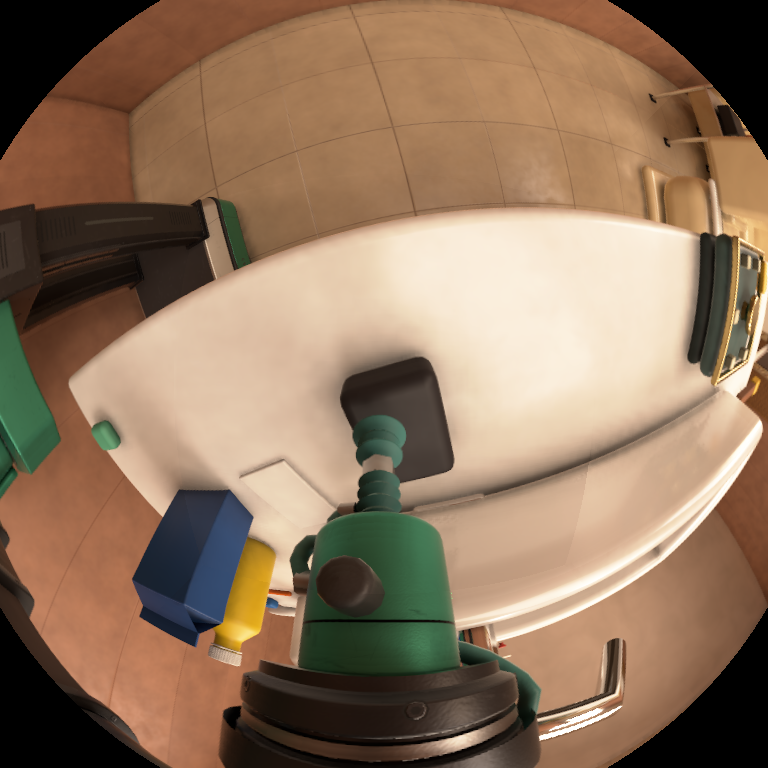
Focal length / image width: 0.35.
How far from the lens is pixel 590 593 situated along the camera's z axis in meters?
0.295

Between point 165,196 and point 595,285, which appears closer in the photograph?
point 595,285

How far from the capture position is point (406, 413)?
142 millimetres

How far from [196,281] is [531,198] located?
4.143 ft

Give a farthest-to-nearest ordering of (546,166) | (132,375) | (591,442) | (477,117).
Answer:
(546,166) → (477,117) → (591,442) → (132,375)

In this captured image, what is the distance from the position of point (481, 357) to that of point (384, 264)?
0.267 ft

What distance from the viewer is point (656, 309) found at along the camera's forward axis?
137 mm

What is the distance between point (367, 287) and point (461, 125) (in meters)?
1.079

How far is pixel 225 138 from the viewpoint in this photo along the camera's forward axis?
607 mm

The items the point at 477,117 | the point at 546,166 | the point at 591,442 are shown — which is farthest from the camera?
the point at 546,166

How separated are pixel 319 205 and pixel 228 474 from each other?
0.942 meters

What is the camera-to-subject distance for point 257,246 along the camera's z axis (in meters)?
0.859

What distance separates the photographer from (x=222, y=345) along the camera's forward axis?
0.152 m

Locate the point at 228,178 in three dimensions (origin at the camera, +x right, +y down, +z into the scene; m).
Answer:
(-0.610, -0.807, 0.704)

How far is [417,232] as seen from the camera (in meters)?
0.124

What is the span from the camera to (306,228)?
841 millimetres

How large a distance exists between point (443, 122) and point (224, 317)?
1092mm

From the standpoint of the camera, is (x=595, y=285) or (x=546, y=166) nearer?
(x=595, y=285)

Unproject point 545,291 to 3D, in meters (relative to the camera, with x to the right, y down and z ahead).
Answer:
(0.100, -0.057, 0.138)

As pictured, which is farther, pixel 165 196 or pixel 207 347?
pixel 165 196

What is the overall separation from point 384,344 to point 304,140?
1049mm

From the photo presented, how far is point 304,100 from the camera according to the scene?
565 mm

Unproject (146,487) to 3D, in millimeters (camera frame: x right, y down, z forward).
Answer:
(-317, 138, 238)
